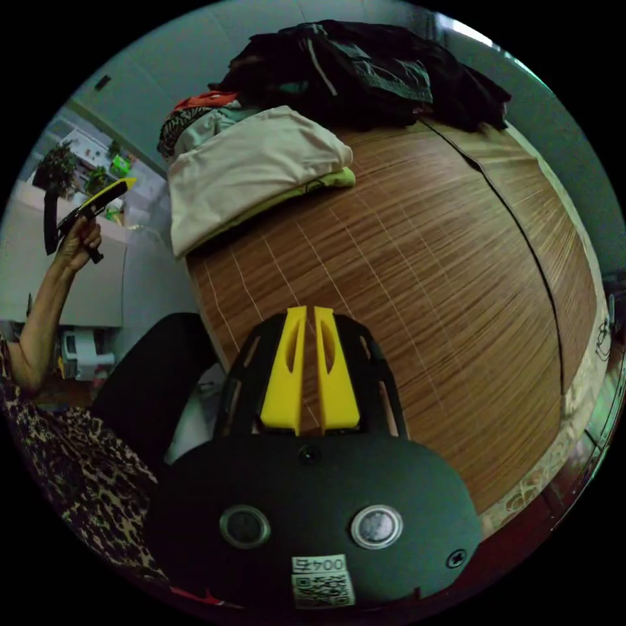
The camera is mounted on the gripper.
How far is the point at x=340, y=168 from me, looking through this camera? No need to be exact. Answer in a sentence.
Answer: Along the camera's viewing axis, the point at x=340, y=168 is 224 millimetres out.
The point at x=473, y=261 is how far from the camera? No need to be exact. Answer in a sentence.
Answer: In this image, the depth of the point at x=473, y=261 is roughly 222 millimetres.
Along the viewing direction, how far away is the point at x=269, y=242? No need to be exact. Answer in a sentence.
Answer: In camera coordinates, the point at x=269, y=242 has a depth of 274 millimetres.
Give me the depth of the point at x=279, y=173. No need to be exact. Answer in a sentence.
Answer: The camera is separated from the point at x=279, y=173 by 222 millimetres.
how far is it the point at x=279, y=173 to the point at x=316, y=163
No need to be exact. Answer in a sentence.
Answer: distance from the point at x=279, y=173 to the point at x=316, y=163 is roughly 58 millimetres
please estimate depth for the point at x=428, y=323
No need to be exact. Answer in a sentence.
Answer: In this image, the depth of the point at x=428, y=323 is roughly 229 millimetres.
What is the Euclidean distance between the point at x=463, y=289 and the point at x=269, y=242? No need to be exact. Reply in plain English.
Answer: Straight-line distance, the point at x=463, y=289 to the point at x=269, y=242: 319 millimetres.
